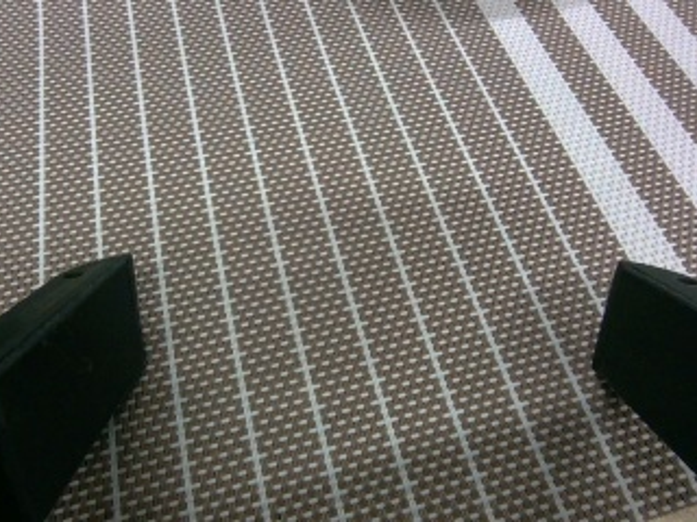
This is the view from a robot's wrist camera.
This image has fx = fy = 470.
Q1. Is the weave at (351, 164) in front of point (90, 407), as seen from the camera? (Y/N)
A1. N

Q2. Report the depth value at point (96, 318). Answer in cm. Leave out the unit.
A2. 7.0

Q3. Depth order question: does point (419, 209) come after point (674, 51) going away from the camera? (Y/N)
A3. N

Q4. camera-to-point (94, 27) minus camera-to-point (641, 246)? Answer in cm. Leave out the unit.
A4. 2.3

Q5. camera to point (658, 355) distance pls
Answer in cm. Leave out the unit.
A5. 7.5

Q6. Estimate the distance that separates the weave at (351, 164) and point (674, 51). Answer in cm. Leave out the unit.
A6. 10.2

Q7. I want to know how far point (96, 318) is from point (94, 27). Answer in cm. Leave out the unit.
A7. 10.6

